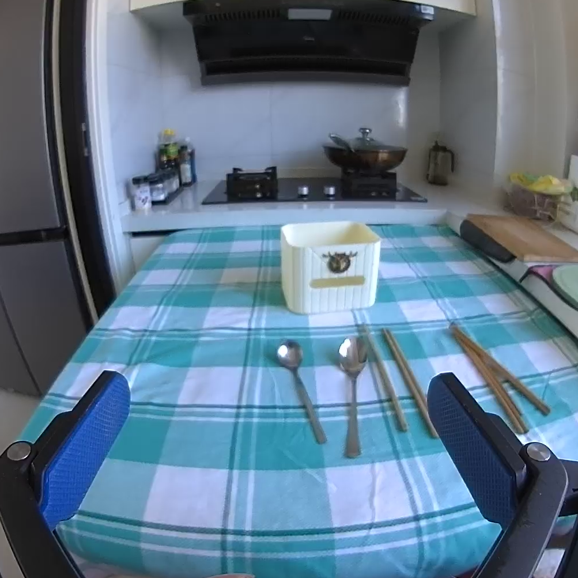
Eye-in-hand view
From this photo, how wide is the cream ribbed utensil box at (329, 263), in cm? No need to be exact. 16 centimetres
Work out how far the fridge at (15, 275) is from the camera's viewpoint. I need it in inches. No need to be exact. 41 inches
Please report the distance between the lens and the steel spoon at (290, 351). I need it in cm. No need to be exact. 48 centimetres
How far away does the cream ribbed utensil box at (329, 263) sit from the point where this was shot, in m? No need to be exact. 0.57 metres
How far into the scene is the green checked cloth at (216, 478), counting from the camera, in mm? 312 millimetres
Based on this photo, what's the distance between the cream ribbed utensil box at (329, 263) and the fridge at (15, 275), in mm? 1143 millimetres
